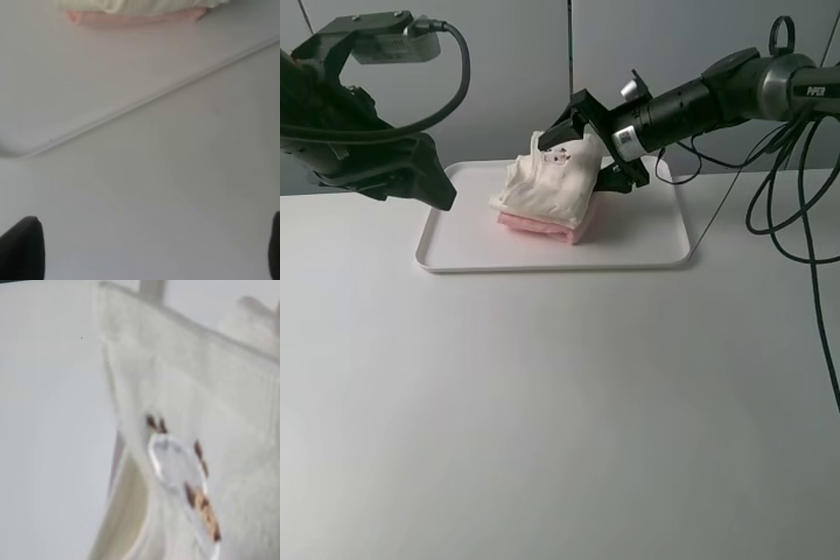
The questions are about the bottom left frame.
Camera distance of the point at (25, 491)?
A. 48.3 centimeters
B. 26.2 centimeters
A
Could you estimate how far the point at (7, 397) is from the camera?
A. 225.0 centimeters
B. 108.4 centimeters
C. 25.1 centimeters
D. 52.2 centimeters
D
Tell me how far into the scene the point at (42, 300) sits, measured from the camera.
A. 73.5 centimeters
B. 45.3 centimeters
B
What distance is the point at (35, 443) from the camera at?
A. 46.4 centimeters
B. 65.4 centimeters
A
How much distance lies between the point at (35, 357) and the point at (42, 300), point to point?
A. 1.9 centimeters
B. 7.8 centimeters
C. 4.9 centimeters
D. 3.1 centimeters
C
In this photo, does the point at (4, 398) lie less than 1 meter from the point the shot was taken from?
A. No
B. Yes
B
